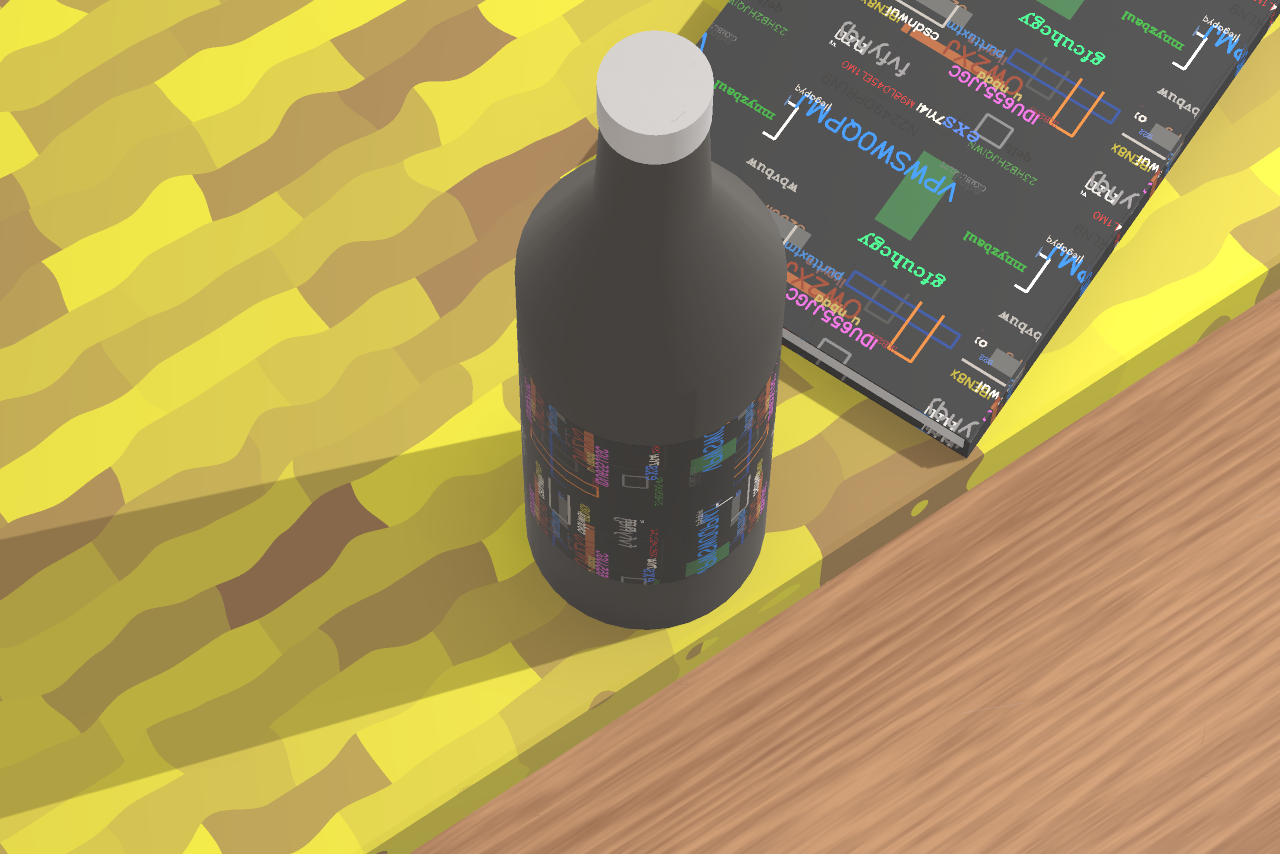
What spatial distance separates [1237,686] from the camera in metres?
2.368

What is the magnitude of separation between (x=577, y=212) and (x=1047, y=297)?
0.883ft

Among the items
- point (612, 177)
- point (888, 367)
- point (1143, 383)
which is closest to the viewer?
point (612, 177)

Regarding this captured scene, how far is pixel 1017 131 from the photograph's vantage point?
1.490 meters

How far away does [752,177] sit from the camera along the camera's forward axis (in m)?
1.483

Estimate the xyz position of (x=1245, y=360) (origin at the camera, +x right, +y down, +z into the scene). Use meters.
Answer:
(0.321, -0.035, 2.439)

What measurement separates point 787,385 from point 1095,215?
11.4 centimetres

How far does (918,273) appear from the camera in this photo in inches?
57.89

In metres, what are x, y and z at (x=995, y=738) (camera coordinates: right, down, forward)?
(0.182, 0.160, 2.356)

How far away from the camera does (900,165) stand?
148.5 cm

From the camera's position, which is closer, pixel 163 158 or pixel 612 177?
pixel 612 177

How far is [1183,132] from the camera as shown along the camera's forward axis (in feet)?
4.890

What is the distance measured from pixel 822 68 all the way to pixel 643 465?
233mm

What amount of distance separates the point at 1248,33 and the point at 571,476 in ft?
1.014

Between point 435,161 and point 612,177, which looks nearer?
point 612,177

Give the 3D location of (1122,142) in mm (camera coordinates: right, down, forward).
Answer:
(156, -92, 1489)

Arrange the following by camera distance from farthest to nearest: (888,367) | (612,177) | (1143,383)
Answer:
(1143,383), (888,367), (612,177)

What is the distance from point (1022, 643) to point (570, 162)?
0.925 metres

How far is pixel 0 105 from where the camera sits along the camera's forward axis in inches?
59.34

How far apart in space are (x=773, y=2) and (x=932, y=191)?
8.5cm

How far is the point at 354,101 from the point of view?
1.509 meters

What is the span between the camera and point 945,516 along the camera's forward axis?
7.885 ft

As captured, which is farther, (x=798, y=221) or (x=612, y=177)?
(x=798, y=221)
